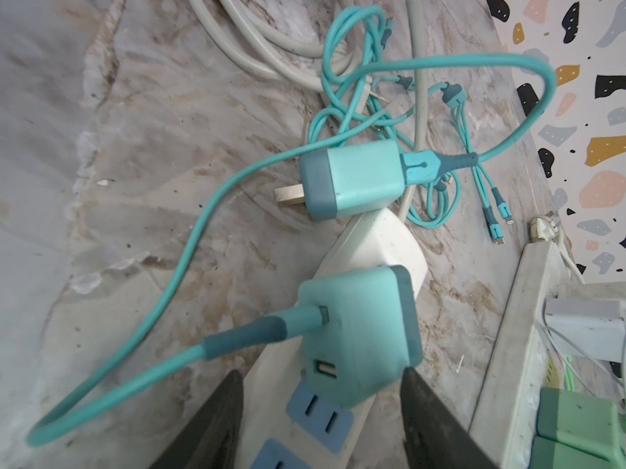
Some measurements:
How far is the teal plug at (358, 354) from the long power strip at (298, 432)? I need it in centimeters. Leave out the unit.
4.1
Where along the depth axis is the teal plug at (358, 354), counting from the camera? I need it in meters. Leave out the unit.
0.090
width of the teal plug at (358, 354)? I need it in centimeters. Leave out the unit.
4.7
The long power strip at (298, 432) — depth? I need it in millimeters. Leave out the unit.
101
